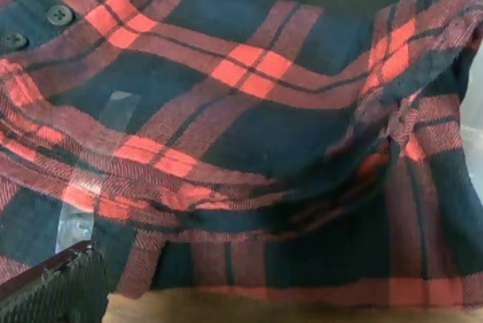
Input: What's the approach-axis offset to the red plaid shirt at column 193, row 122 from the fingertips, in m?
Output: Roughly 0.095 m.
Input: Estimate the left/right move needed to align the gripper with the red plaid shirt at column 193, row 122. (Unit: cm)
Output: 4.8 cm to the left.
